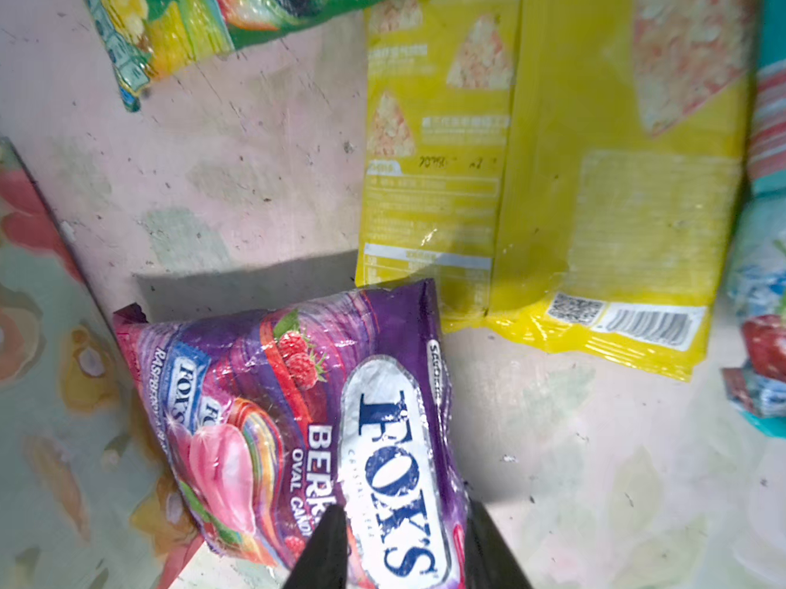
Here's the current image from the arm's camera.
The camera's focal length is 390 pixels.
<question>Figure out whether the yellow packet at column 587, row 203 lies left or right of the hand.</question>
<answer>right</answer>
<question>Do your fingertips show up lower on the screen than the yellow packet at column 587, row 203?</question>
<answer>yes</answer>
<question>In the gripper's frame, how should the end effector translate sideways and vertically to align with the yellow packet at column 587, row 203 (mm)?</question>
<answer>right by 56, up by 58</answer>
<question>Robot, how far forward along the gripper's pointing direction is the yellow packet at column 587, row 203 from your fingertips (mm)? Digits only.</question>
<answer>55</answer>
